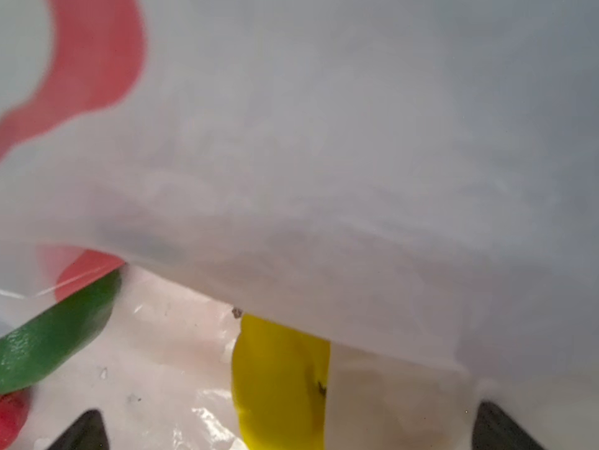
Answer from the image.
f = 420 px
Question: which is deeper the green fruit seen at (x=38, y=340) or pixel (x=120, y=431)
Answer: pixel (x=120, y=431)

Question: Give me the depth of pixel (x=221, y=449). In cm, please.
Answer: 18.0 centimetres

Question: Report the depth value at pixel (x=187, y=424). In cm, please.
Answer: 18.1 centimetres

